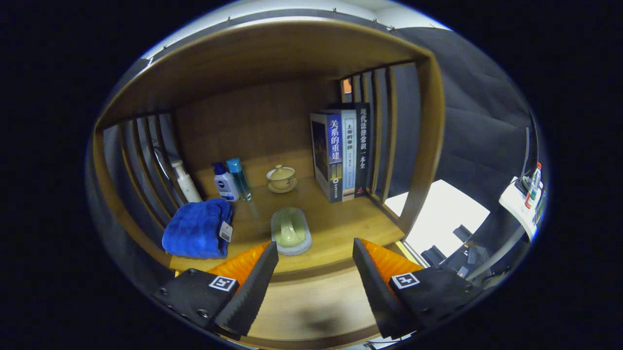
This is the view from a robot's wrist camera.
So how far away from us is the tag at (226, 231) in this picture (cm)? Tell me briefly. The tag at (226, 231) is at a depth of 30.1cm.
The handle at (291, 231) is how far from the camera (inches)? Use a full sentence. In camera coordinates, the handle at (291, 231) has a depth of 10.8in.
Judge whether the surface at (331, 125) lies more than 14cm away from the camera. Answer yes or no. Yes
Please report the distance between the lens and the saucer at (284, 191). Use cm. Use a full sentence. In camera coordinates, the saucer at (284, 191) has a depth of 46.7cm.
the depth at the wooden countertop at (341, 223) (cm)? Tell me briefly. The wooden countertop at (341, 223) is at a depth of 34.3cm.
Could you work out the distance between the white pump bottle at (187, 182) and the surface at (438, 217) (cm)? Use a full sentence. In the real scene, the white pump bottle at (187, 182) and the surface at (438, 217) are separated by 87.9cm, point to point.
